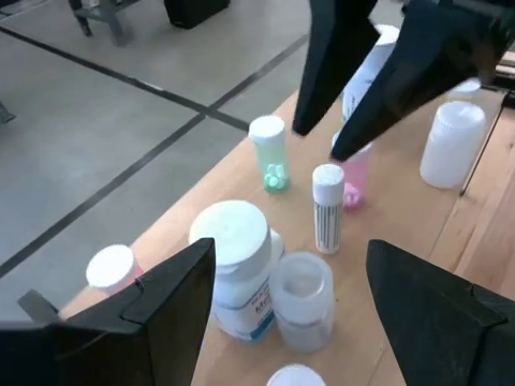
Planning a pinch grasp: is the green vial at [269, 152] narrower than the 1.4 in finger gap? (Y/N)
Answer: Y.
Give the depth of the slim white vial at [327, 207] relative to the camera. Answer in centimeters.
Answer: 20.9 cm.
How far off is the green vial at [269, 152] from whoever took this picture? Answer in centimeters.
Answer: 26.7 cm.
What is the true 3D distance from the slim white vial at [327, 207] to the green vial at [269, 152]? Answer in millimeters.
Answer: 79 mm.
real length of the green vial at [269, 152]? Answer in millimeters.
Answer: 65 mm.
